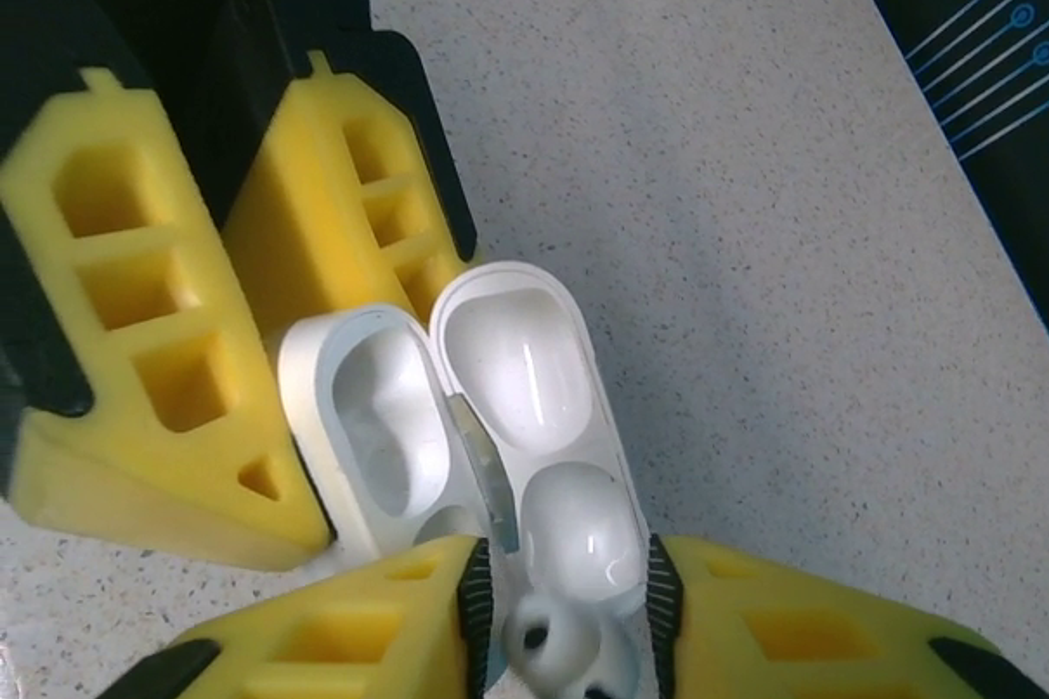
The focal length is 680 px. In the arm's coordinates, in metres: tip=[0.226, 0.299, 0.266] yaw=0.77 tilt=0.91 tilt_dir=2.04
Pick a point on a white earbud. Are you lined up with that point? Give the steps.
White earbud: pixel (567, 647)
Going straight down, the gripper lands at: (549, 570)
Offset right in the image: about -0.001 m
Offset up in the image: about -0.010 m
Image right, in the arm's axes = (cos(yaw), sin(yaw)) = (cos(0.77), sin(0.77)) = (0.718, 0.696)
Image up, in the arm's axes = (-sin(yaw), cos(yaw)) = (-0.696, 0.718)
Move = offset right * image right + offset up * image up = -0.001 * (0.718, 0.696) + (-0.010) * (-0.696, 0.718) = (0.006, -0.008) m
Goal = tip + move = (0.226, 0.299) + (0.006, -0.008) = (0.232, 0.291) m
Length of the move = sqrt(0.006^2 + (-0.008)^2) = 0.010 m
Lined up (within 0.02 m)? 0.010 < 0.02, so yes
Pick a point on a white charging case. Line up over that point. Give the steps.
White charging case: pixel (371, 382)
Going straight down, the gripper lands at: (549, 570)
Offset right in the image: about -0.028 m
Offset up in the image: about 0.024 m
Image right, in the arm's axes = (cos(yaw), sin(yaw)) = (cos(0.77), sin(0.77)) = (0.718, 0.696)
Image up, in the arm's axes = (-sin(yaw), cos(yaw)) = (-0.696, 0.718)
Move = offset right * image right + offset up * image up = -0.028 * (0.718, 0.696) + 0.024 * (-0.696, 0.718) = (-0.037, -0.002) m
Goal = tip + move = (0.226, 0.299) + (-0.037, -0.002) = (0.189, 0.297) m
Length of the move = sqrt((-0.037)^2 + (-0.002)^2) = 0.037 m
Lined up already (within 0.02 m)? 0.037 >= 0.02, so no
